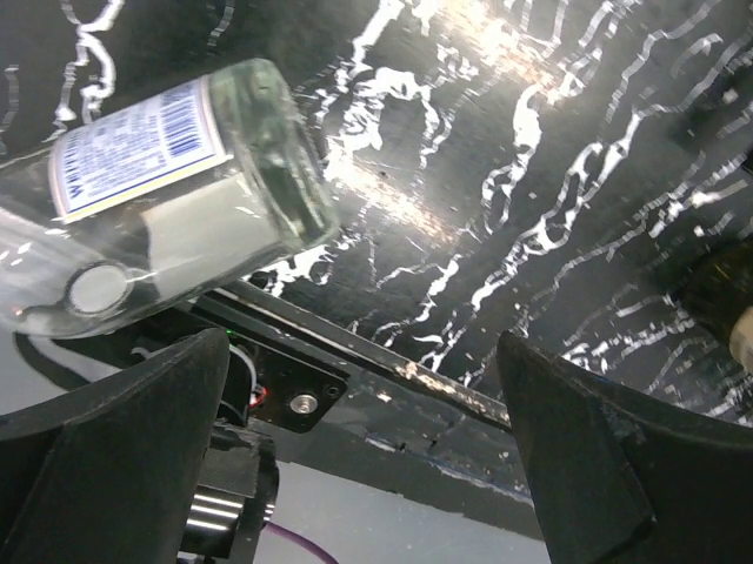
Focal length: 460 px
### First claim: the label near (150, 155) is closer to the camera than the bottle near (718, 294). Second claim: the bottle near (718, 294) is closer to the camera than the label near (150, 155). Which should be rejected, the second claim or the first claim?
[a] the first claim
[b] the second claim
b

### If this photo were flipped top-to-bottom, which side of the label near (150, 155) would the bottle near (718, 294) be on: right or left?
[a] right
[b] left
a

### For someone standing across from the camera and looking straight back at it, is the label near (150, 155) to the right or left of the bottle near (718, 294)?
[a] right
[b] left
a

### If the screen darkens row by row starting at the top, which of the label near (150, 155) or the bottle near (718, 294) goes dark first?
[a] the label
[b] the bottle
a

